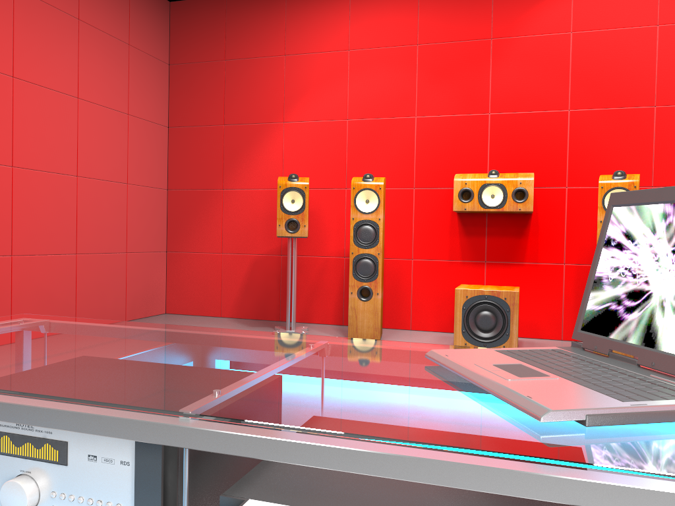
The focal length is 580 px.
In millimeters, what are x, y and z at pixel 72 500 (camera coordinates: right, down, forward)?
(-339, 316, 746)

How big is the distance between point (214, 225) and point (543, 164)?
246cm

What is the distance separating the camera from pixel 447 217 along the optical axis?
159 inches

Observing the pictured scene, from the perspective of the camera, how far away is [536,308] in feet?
12.7

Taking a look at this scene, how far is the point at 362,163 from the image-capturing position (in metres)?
4.21

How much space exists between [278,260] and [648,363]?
3.70 meters

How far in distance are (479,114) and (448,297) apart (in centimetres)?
126

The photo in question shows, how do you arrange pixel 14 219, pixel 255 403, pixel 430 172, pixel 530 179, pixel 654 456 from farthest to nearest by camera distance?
pixel 430 172 > pixel 530 179 > pixel 14 219 > pixel 255 403 > pixel 654 456

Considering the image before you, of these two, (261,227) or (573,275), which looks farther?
(261,227)

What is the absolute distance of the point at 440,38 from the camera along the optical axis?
403 cm

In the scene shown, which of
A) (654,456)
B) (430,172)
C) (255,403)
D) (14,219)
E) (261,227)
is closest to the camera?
(654,456)

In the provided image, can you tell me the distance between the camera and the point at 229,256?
4547 millimetres

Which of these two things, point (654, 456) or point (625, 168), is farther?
point (625, 168)

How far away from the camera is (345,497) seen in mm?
710

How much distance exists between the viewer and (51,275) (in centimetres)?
357

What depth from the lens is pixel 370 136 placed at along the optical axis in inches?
165

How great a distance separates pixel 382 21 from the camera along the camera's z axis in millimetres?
4148

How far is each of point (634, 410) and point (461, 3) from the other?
387cm

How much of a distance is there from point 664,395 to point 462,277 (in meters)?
3.35

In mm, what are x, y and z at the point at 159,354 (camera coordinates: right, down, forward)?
(-292, 166, 962)

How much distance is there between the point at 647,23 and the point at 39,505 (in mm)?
4095

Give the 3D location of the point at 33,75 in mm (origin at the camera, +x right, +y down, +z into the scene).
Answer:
(-1766, -1034, 3401)

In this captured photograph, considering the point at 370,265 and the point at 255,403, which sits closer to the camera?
the point at 255,403
